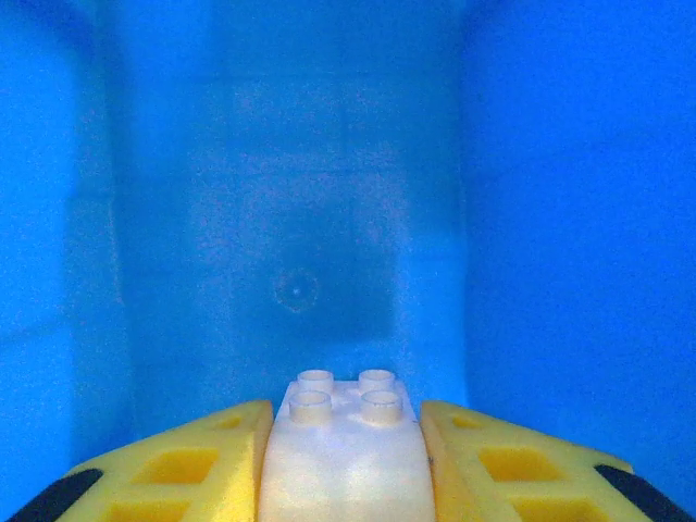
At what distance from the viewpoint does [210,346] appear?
0.16m

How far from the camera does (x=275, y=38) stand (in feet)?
0.49

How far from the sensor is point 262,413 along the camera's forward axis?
83 mm

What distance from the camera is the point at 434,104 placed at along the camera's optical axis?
6.08 inches

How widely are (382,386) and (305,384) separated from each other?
0.02m

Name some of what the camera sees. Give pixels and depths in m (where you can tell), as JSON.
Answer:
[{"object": "cream-white lego", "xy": [346, 446], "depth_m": 0.077}, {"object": "blue tray", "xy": [544, 218]}]

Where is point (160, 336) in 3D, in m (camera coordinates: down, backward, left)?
(0.027, -0.155, 0.066)

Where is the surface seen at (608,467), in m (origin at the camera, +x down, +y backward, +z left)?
(0.030, -0.062, -0.039)

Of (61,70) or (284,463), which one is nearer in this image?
(284,463)

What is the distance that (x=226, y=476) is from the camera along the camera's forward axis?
0.202ft

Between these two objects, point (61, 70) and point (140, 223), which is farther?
point (140, 223)

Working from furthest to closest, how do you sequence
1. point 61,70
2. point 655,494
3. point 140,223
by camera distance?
point 140,223, point 61,70, point 655,494

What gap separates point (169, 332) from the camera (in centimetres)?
15.5

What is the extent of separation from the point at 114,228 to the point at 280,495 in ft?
0.39

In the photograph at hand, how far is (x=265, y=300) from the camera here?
156 millimetres

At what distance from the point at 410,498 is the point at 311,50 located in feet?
0.46

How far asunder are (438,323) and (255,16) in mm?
128

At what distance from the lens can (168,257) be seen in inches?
6.03
